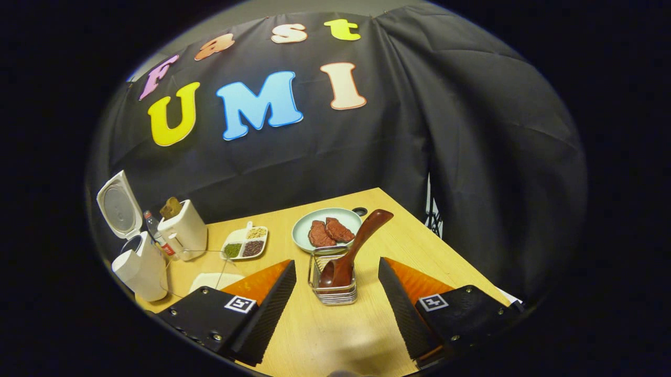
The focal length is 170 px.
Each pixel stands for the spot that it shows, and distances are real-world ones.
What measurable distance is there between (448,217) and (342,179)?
542 mm

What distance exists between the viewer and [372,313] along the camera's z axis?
0.215 metres

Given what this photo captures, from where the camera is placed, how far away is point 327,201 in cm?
63.8

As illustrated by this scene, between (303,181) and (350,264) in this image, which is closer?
(350,264)

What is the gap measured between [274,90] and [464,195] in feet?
3.054

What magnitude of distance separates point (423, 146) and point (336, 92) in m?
0.488

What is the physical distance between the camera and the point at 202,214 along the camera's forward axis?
597mm

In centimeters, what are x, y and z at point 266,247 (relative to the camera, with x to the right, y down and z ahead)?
(-20.2, 18.0, 43.0)

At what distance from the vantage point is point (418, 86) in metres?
0.570

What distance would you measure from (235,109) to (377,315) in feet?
2.797

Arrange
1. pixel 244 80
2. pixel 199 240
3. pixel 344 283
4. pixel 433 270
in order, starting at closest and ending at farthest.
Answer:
1. pixel 344 283
2. pixel 433 270
3. pixel 199 240
4. pixel 244 80

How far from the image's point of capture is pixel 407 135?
70.4 cm

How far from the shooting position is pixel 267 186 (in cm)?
67.7

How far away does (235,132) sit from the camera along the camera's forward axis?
1.823 ft

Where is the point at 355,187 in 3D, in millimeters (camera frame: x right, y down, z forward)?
(84, -29, 779)

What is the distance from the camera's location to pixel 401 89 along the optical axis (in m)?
0.639

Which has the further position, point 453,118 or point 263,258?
point 453,118
